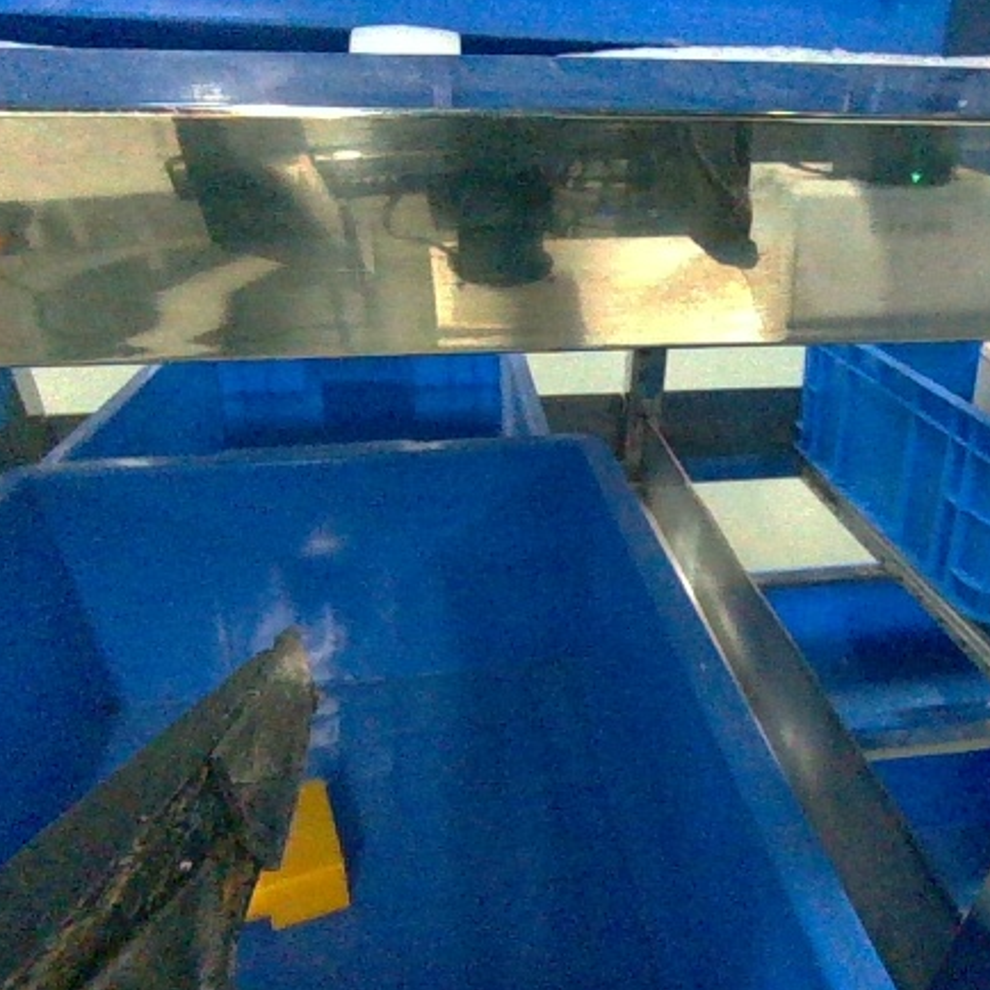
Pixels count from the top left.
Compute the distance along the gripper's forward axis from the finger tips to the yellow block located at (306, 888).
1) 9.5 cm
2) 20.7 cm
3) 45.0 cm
2
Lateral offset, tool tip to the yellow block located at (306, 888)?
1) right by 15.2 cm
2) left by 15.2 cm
2
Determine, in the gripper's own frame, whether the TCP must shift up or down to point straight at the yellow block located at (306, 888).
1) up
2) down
2
